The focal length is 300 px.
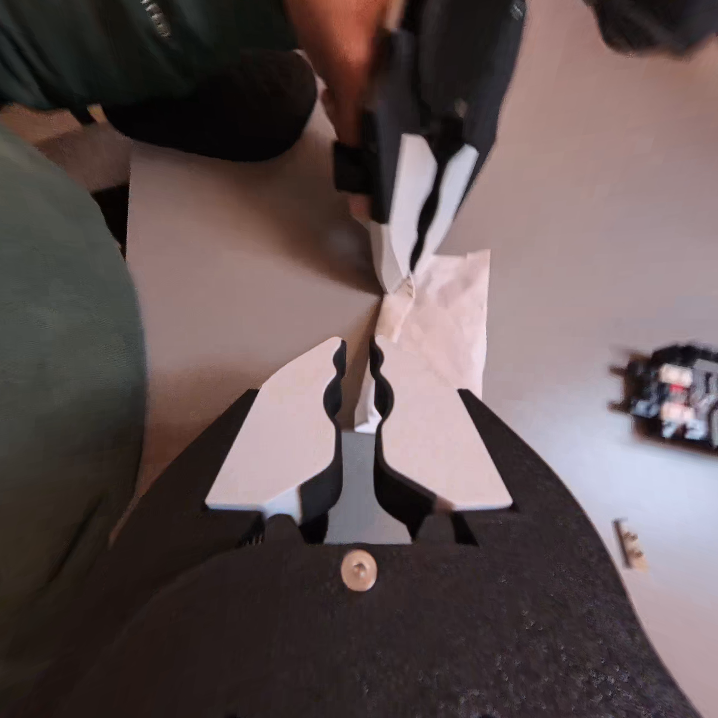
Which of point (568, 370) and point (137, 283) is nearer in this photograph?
point (568, 370)

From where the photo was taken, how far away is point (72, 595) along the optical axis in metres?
0.158

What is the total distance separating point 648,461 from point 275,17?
33.9 centimetres

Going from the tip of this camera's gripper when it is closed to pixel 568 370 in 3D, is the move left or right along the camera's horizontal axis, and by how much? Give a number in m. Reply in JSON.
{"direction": "right", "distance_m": 0.139}

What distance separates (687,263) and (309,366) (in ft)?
0.957

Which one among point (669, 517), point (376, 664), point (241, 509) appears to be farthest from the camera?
point (669, 517)

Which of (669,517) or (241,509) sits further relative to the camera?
(669,517)

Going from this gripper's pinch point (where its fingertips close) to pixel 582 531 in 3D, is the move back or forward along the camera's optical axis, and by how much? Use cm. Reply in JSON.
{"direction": "back", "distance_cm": 8.6}

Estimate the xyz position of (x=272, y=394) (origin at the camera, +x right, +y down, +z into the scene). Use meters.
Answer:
(-0.027, 0.011, 0.093)

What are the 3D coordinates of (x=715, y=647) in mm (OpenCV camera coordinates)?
(184, 149, 156)

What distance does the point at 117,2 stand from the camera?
174mm

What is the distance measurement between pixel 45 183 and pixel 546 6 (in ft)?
1.563

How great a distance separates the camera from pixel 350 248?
23.0 cm

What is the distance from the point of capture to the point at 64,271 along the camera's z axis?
17.1 centimetres

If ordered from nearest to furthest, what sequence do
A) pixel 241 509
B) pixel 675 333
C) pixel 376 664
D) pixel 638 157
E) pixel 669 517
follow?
1. pixel 376 664
2. pixel 241 509
3. pixel 669 517
4. pixel 675 333
5. pixel 638 157

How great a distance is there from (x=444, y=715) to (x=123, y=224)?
38.0 centimetres

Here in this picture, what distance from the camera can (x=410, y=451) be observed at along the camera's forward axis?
0.245ft

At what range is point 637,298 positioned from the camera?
21.3 cm

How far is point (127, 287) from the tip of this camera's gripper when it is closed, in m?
0.181

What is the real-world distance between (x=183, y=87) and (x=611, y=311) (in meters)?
0.348

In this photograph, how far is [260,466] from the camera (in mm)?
71

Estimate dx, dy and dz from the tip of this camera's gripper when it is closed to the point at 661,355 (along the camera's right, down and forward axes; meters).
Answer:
(0.190, 0.006, 0.044)

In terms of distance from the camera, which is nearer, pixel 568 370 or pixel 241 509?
pixel 241 509

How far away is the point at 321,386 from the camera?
3.80 inches

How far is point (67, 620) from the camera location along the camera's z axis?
15.4 centimetres

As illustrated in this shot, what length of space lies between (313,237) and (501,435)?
20.6cm

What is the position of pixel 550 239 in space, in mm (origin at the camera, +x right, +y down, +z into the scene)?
(145, -91, 229)
